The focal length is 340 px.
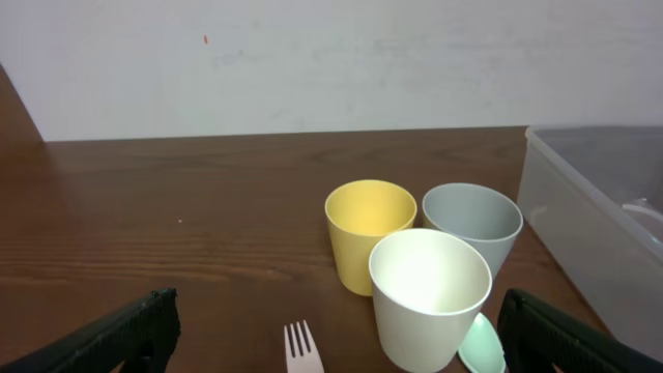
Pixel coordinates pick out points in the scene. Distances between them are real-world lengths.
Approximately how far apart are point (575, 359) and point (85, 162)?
671 millimetres

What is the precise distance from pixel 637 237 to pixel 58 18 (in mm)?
739

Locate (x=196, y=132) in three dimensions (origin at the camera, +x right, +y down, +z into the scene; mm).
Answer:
(-247, -101, 611)

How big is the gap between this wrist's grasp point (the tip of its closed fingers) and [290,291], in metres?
0.226

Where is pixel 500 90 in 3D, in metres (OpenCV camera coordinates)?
(0.281, -0.161, 0.557)

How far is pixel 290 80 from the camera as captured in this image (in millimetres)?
554

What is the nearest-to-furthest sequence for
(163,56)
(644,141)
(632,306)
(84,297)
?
(632,306) < (84,297) < (644,141) < (163,56)

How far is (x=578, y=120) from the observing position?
58.4cm

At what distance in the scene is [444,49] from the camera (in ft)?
1.713

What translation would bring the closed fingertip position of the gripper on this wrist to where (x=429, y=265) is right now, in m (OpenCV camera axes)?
(0.074, 0.025, 0.157)

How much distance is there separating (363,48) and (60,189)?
0.494 metres

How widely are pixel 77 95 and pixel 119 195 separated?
9.95 inches

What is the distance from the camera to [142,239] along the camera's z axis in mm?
380

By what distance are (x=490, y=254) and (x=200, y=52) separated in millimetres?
508

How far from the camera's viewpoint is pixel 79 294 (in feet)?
1.033

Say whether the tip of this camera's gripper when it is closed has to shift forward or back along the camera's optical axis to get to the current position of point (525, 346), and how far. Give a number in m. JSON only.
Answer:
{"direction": "back", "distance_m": 0.018}

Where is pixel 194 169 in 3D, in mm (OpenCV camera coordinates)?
(-212, -28, 515)

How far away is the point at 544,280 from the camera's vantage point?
30.8cm

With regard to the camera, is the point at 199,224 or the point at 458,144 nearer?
the point at 199,224

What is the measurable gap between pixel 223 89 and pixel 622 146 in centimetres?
54.9

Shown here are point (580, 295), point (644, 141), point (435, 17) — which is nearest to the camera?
point (580, 295)

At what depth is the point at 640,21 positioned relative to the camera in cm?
49.4

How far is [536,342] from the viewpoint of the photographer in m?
0.073

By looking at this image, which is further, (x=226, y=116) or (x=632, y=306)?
(x=226, y=116)

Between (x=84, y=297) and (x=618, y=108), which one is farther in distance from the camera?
(x=618, y=108)

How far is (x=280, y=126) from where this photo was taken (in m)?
0.602

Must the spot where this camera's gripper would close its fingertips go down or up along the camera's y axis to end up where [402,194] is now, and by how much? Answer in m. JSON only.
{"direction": "up", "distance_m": 0.028}
